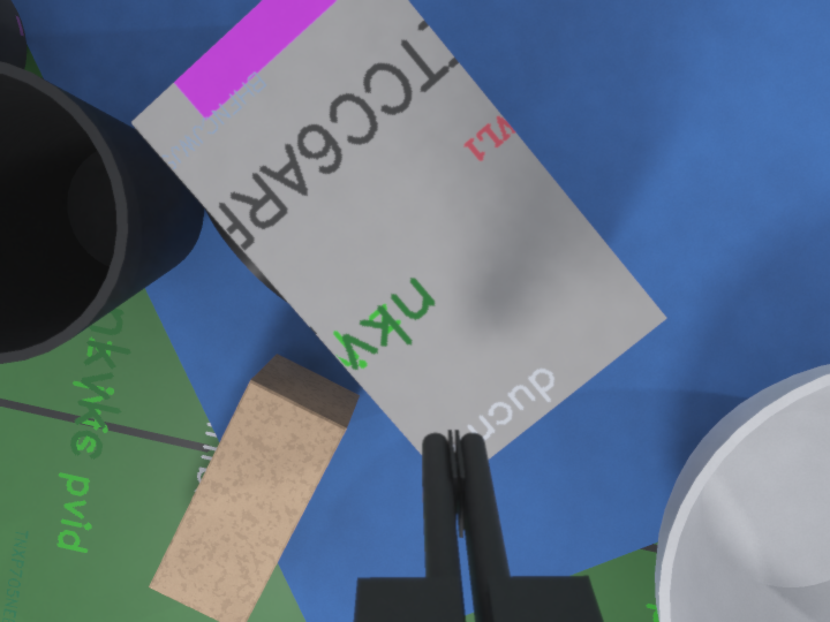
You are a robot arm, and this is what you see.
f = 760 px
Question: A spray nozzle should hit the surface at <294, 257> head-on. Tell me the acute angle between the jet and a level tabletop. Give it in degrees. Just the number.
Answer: 90

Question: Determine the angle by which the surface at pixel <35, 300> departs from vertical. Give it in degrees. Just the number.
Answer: 7

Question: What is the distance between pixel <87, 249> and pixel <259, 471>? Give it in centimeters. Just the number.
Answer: 11.9

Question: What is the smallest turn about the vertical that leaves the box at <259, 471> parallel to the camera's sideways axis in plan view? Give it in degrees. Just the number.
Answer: 63

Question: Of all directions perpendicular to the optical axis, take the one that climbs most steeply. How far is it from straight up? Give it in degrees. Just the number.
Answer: 81

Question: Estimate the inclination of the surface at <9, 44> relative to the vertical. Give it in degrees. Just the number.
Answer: 6

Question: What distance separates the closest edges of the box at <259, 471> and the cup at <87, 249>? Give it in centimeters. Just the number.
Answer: 4.9

